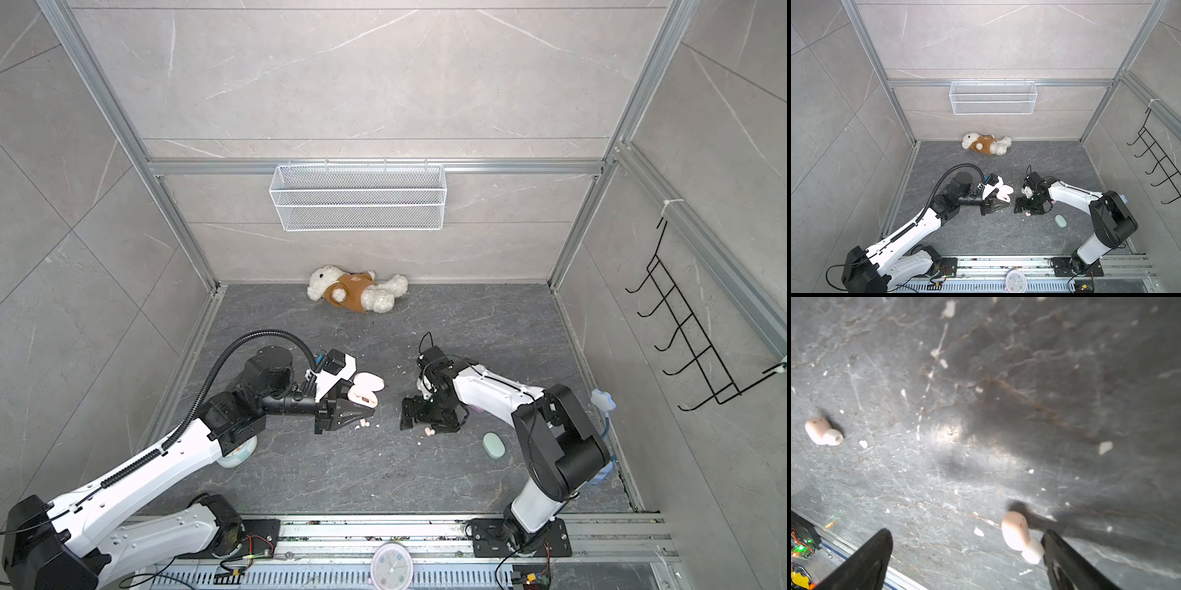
For the fingers to line up with the peach earbud @ (1015, 533), the hand should shift 3.0 centimetres to the right.
